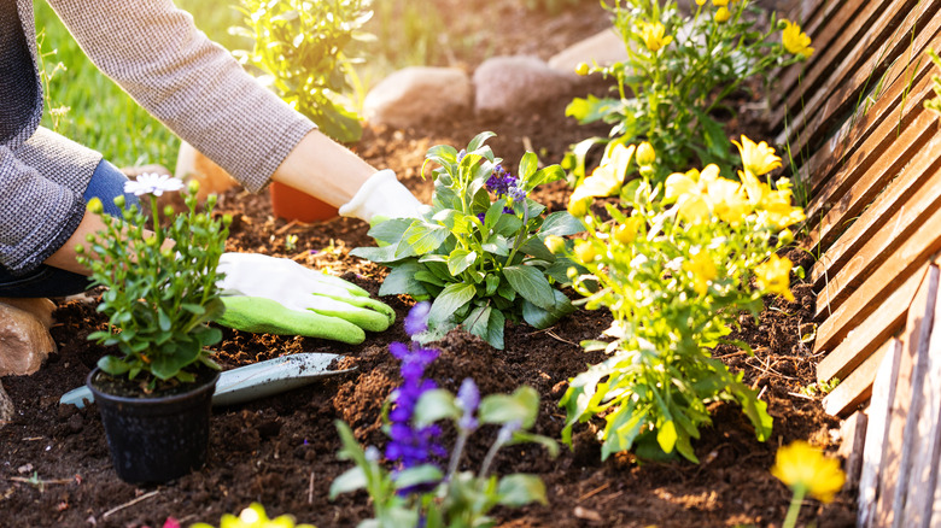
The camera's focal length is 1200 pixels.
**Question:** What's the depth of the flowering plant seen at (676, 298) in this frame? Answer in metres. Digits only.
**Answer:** 0.97

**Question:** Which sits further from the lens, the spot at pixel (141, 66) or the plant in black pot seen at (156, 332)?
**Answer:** spot at pixel (141, 66)

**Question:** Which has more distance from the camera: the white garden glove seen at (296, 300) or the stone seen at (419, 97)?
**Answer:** stone

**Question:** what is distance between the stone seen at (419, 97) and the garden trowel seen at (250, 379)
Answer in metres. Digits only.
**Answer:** 0.86

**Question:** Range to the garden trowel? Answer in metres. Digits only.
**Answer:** 1.16

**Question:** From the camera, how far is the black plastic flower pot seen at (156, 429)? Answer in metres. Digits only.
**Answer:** 1.02

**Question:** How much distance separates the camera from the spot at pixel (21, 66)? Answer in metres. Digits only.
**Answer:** 1.27

